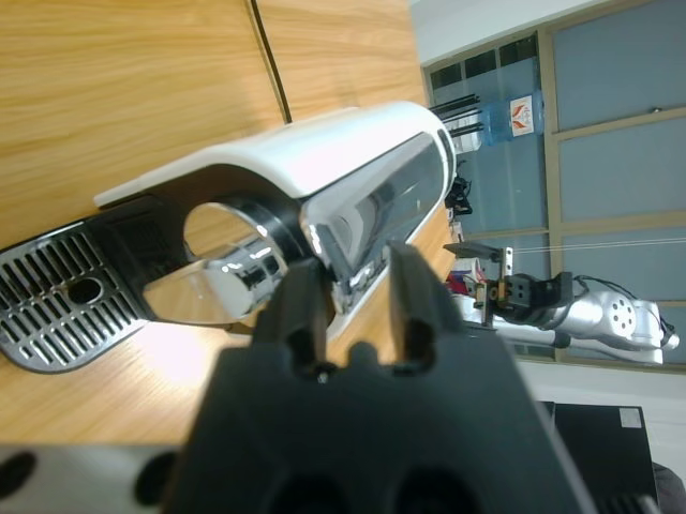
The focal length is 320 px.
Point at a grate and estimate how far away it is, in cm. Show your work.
Pixel: (68, 307)
Edges: (17, 245), (90, 360)
Size in pixels = sqrt((90 - 17)^2 + (360 - 245)^2) = 136 px
Actual size ≈ 8.3 cm
Depth = focal length * actual size / size in pixels = 320 * 8.3 / 136 = 19.5 cm
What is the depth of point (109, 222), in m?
0.19
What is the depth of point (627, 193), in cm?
208.4
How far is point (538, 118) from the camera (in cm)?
200.2
